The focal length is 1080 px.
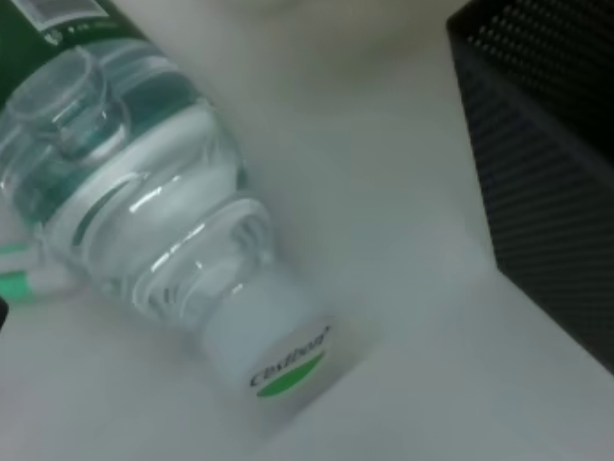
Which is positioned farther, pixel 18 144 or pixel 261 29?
pixel 261 29

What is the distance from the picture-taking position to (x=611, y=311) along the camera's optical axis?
23.9cm

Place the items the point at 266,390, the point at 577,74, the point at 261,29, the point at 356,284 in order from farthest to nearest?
the point at 261,29, the point at 356,284, the point at 266,390, the point at 577,74

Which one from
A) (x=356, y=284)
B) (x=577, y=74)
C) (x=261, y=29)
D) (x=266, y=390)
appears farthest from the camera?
(x=261, y=29)

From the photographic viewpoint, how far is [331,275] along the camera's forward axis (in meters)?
0.309

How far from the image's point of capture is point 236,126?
34.0 centimetres

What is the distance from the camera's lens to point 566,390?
276mm

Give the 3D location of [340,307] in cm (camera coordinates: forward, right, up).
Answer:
(30.3, 0.9, -2.2)

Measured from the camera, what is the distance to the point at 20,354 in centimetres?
32.3

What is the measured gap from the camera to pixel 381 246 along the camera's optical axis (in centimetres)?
30.9

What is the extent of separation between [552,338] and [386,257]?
5.2cm

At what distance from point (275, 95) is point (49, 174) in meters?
0.086

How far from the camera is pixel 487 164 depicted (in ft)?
0.775

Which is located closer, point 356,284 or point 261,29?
point 356,284

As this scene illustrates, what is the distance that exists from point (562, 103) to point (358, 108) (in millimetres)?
93

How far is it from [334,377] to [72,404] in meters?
0.076

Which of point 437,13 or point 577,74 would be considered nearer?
point 577,74

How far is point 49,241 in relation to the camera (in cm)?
28.9

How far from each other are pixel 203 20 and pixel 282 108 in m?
0.047

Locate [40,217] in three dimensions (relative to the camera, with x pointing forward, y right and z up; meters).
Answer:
(0.286, -0.069, 0.003)

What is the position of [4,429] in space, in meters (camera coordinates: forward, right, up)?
(0.313, -0.086, -0.057)

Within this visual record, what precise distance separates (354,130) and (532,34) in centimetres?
11.4

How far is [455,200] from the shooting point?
0.309 metres
